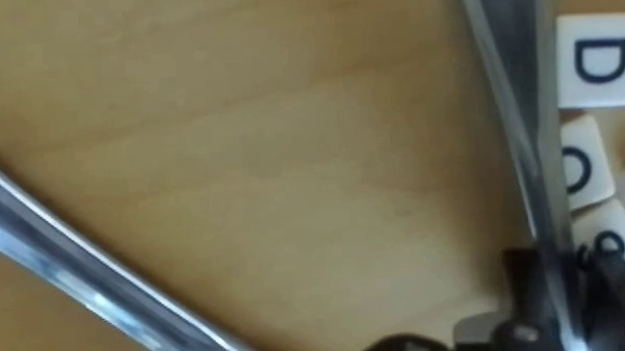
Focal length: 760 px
Pixel [546, 19] is at a depth of 14.9 centimetres.
The photo places pixel [101, 16] at a depth of 15.9 centimetres.
In camera coordinates, pixel [98, 240] has a depth of 17.3 centimetres.
The estimated depth of pixel [549, 177] from the camera is 15.7 centimetres.
The photo places pixel [104, 177] at a depth of 16.9 centimetres.
The distance between the camera and pixel [111, 280] comes out to 17.1 centimetres.
From where the picture was taken, pixel [74, 214] is about 17.1 centimetres away.
Pixel [104, 177] and pixel [549, 177] are 9.4 centimetres apart.
